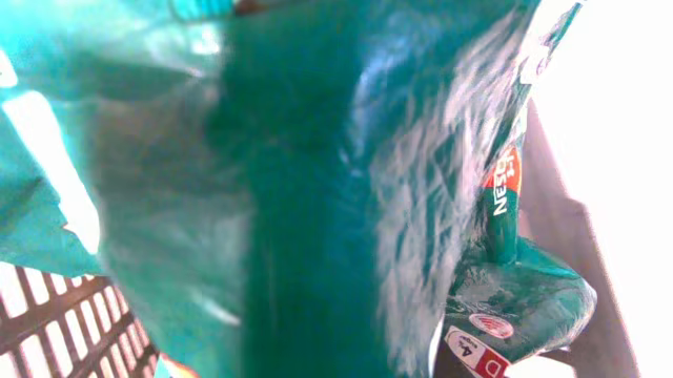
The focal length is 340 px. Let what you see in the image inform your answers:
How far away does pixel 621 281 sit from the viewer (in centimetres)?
30.0

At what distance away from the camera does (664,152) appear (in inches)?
10.95
